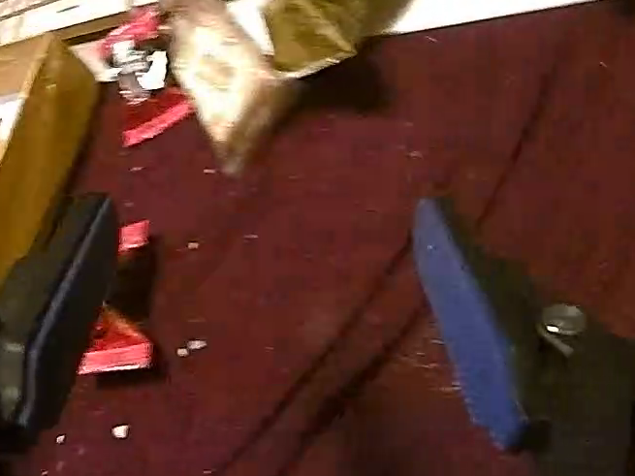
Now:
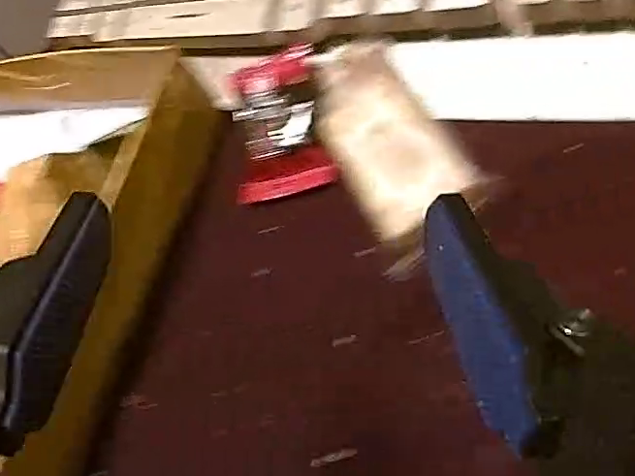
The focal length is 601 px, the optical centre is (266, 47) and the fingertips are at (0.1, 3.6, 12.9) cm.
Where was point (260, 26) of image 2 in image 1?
[122, 6]
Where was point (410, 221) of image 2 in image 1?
[230, 128]
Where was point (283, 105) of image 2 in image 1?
[142, 57]
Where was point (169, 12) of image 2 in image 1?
[54, 8]
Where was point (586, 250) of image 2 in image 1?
[384, 140]
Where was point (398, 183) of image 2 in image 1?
[223, 99]
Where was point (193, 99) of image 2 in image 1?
[77, 76]
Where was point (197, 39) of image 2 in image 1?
[75, 26]
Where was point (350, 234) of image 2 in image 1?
[199, 153]
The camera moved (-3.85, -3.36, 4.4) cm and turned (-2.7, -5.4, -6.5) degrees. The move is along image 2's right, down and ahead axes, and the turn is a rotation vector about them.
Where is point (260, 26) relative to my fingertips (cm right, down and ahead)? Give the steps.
In image 1: (122, 6)
Lens distortion: small
With the camera's turn undone = (122, 6) rotated by (2.7, 5.4, 6.5) degrees = (187, -34)
Shift in x = 187 - 260 = -73 px
Pixels from centre = 187 - 266 = -79 px
Depth = (focal length * move right - pixels from centre * move ahead) / shift = (601 * (-3.85) - (-79) * 4.4) / (-73) = (-2313.85 - (-347.6)) / (-73) = -1966.25 / (-73) = 26.9 cm
Right of the camera = (x - centre x) * depth / focal length = (260 - 266) * 26.9 / 601 = -0.3 cm
Down from the camera = (y - centre y) * depth / focal length = (26 - 47) * 26.9 / 601 = -0.9 cm
Offset = (right, down, depth) - fingertips = (-0.3, -0.9, 26.9) - (0.1, 3.6, 12.9) = (-0.4, -4.5, 14.0) cm
Would the fingertips close on that exact spot? no
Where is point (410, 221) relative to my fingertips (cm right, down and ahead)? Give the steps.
In image 1: (230, 128)
Lens distortion: small
With the camera's turn undone = (230, 128) rotated by (2.7, 5.4, 6.5) degrees = (279, 98)
Shift in x = 279 - 410 = -131 px
Pixels from centre = 279 - 266 = 13 px
Depth = (focal length * move right - pixels from centre * move ahead) / shift = (601 * (-3.85) - 13 * 4.4) / (-131) = (-2313.85 - 57.2) / (-131) = -2371.05 / (-131) = 18.1 cm
Right of the camera ~ 4.6 cm
Down from the camera ~ 5.5 cm
Offset = (right, down, depth) - fingertips = (4.6, 5.5, 18.1) - (0.1, 3.6, 12.9) = (4.5, 1.9, 5.2) cm
Would the fingertips close on that exact spot? no
